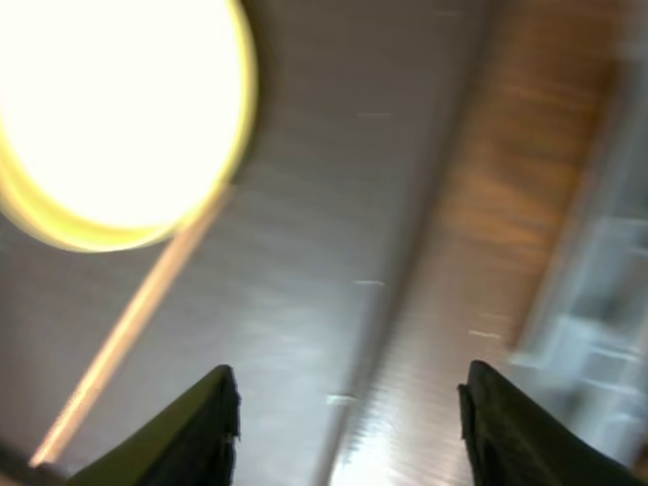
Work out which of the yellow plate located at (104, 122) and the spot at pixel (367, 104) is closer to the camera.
It's the spot at pixel (367, 104).
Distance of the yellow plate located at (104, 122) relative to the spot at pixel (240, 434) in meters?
approx 0.214 m
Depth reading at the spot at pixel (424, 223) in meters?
The depth is 0.234 m.
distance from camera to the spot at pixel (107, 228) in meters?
Somewhere near 0.285 m.
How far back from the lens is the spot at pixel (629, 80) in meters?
0.202 m from the camera.
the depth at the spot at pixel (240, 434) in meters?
That's 0.276 m.
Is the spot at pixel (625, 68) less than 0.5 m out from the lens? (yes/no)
Yes
